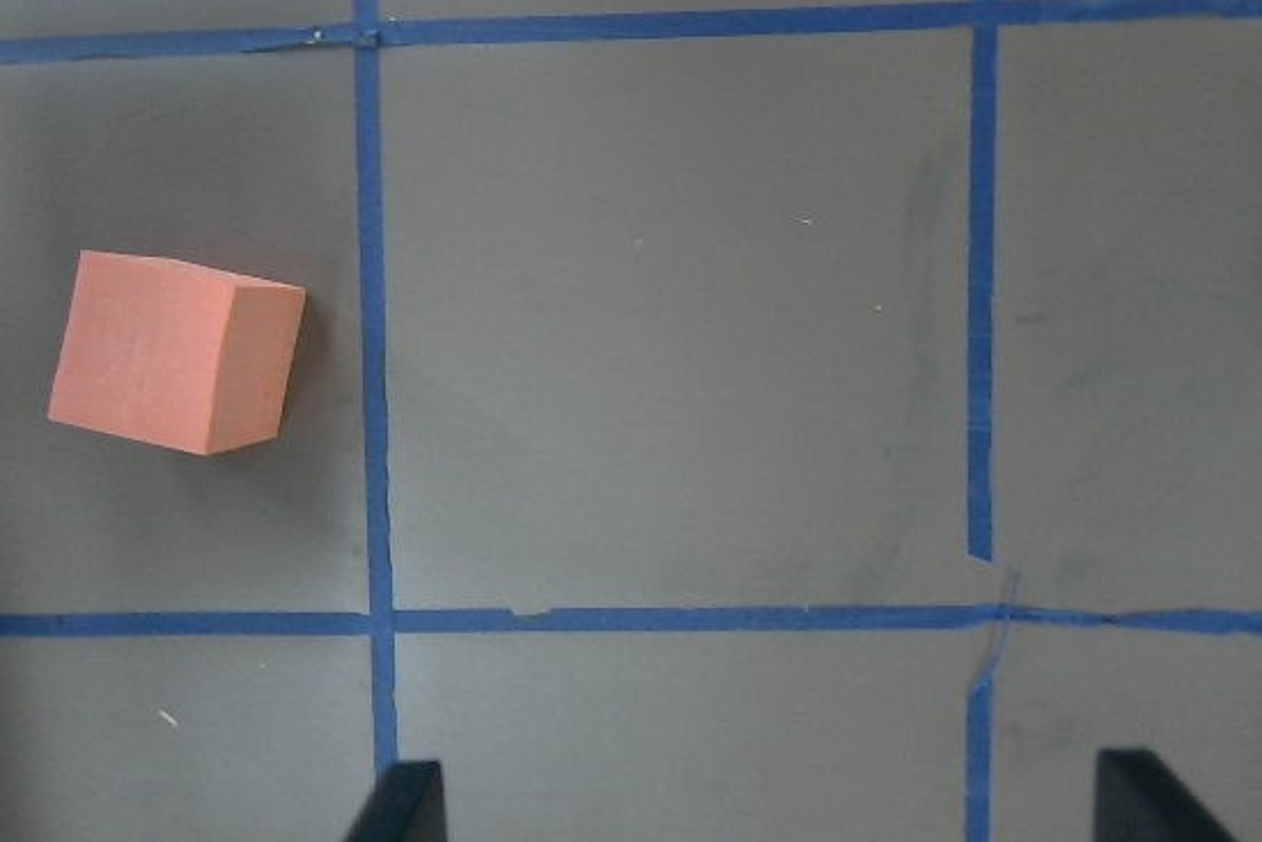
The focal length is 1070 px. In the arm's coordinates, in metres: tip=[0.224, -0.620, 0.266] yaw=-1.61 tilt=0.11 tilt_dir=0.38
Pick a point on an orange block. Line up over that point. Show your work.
Orange block: at (177, 347)
Spot straight below the gripper: (750, 535)
Gap right in the image: about -0.199 m
Gap up in the image: about 0.078 m
Image right, in the arm's axes = (cos(yaw), sin(yaw)) = (cos(-1.61), sin(-1.61)) = (-0.039, -0.999)
Image up, in the arm's axes = (-sin(yaw), cos(yaw)) = (0.999, -0.039)
Move = gap right * image right + gap up * image up = -0.199 * (-0.039, -0.999) + 0.078 * (0.999, -0.039) = (0.086, 0.196) m
New position = tip + move = (0.224, -0.620) + (0.086, 0.196) = (0.310, -0.424) m
Distance to move = sqrt(0.086^2 + 0.196^2) = 0.214 m
Lined up already (within 0.02 m)? 0.214 >= 0.02, so no
